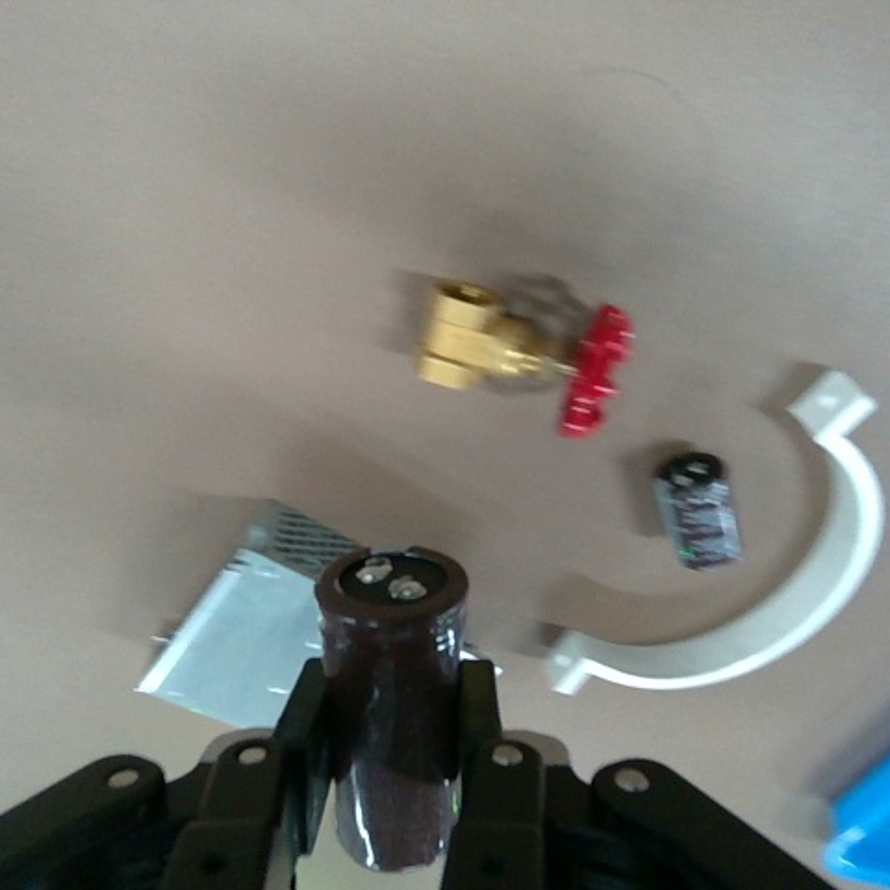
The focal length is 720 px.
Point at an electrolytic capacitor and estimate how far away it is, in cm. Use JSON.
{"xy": [394, 707], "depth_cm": 13.1}
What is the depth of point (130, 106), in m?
0.23
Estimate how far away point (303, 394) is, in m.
0.29
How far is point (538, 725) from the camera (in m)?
0.41
